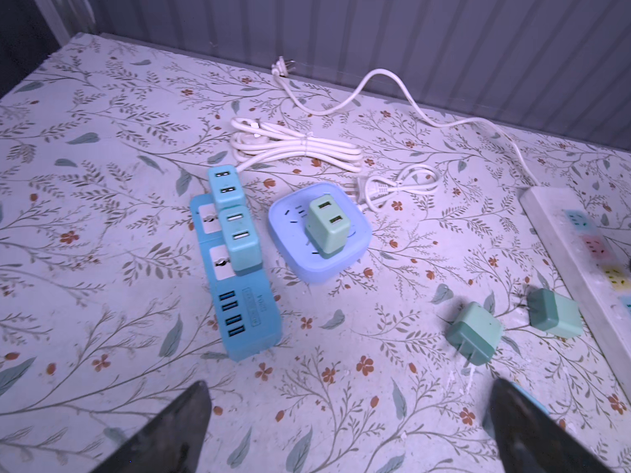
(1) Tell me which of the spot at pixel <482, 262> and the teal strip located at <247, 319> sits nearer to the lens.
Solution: The teal strip located at <247, 319>.
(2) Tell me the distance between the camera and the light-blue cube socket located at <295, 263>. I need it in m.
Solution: Approx. 0.289 m.
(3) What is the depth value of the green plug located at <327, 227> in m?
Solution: Approx. 0.252 m.
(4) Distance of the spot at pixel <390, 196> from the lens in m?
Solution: Approx. 0.368 m.
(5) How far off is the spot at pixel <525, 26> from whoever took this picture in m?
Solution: Approx. 0.423 m.
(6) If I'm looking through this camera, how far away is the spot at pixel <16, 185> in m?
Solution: Approx. 0.333 m.
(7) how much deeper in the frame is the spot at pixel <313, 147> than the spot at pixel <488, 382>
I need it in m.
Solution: Approx. 0.114 m.
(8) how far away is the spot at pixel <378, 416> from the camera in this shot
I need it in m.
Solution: Approx. 0.245 m.
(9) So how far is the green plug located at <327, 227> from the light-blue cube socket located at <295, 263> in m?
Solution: Approx. 0.058 m.
